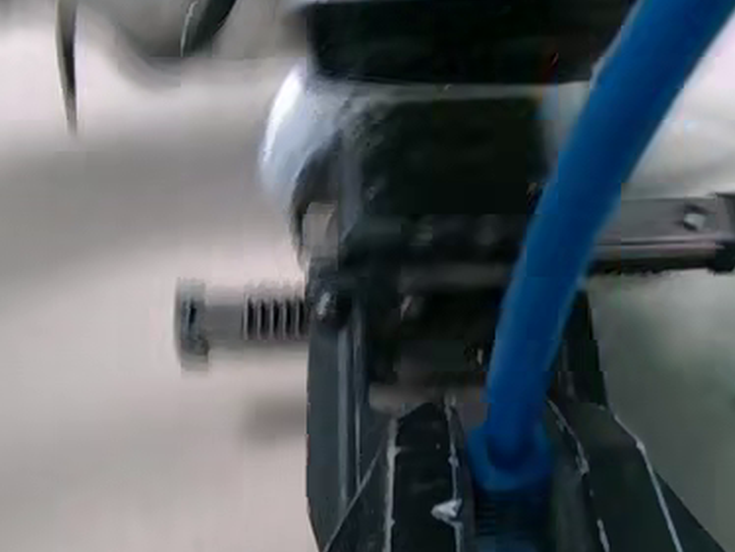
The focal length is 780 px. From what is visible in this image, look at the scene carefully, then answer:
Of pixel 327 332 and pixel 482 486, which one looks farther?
pixel 327 332

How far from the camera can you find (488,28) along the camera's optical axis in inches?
3.64

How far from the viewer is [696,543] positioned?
6.2 centimetres

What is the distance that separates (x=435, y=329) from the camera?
0.396 ft

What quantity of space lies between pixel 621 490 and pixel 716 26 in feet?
0.13

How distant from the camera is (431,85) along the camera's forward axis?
0.11 meters

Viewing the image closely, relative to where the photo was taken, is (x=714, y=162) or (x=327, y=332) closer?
(x=327, y=332)

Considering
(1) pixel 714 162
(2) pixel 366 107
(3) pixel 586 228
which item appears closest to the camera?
(3) pixel 586 228

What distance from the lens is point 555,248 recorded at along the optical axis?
62 mm

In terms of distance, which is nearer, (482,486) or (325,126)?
(482,486)

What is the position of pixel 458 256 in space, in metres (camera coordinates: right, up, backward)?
(0.013, 0.003, -0.111)

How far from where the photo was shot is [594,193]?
60mm

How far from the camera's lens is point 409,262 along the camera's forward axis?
0.372 ft

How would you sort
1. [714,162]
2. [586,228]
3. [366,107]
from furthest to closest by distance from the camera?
1. [714,162]
2. [366,107]
3. [586,228]

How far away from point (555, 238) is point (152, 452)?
4.39 inches

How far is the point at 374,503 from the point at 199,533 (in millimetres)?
78

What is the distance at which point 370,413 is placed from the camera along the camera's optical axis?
116 mm

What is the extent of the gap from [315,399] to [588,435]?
0.180ft

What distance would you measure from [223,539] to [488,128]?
83mm

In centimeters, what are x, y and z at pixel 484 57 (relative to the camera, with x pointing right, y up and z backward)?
(1.5, 2.7, -10.0)

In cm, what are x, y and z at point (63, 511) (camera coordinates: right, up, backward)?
(-5.6, -4.4, -14.3)

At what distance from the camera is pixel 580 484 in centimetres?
6.9

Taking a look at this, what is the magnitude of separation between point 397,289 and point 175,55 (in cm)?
11.5
